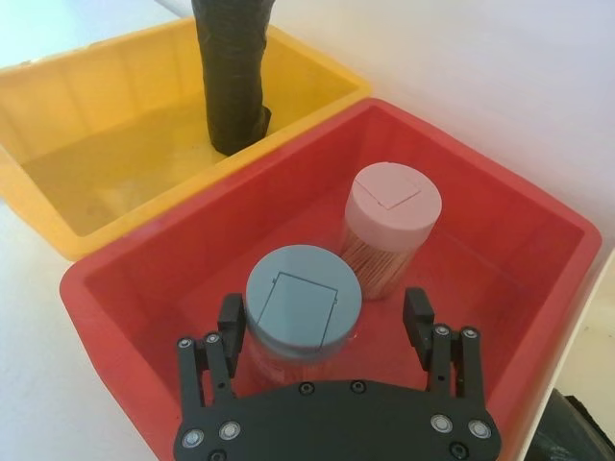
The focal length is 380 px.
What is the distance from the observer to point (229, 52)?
25.1 cm

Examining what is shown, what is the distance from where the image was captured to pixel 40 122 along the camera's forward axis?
0.283m

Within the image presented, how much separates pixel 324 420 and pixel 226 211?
0.140m

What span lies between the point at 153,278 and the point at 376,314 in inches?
5.46

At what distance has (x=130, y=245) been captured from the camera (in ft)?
0.592

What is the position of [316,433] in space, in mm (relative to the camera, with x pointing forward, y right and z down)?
(102, 2, 55)

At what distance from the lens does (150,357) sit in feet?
0.706

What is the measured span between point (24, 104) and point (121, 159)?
72mm

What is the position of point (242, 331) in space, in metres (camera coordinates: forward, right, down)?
(0.164, -0.029, 0.044)

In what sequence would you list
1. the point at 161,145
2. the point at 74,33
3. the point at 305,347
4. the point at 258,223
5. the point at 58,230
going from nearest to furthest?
the point at 305,347, the point at 58,230, the point at 258,223, the point at 161,145, the point at 74,33

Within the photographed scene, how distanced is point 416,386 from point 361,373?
33 mm

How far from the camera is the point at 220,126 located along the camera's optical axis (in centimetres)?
30.2

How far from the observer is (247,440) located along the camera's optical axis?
0.333 feet

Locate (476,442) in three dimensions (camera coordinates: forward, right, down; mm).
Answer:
(101, 45, 57)

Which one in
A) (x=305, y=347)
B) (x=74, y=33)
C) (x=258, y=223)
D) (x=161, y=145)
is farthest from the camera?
(x=74, y=33)

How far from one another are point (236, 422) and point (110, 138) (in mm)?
294

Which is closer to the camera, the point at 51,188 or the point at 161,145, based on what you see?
the point at 51,188

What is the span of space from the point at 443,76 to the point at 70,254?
0.884ft

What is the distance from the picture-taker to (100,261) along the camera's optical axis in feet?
0.567

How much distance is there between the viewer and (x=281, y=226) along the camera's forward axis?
280 mm

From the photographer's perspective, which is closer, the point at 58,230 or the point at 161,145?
the point at 58,230

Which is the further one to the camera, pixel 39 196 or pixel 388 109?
pixel 388 109

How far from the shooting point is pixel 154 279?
0.676 feet
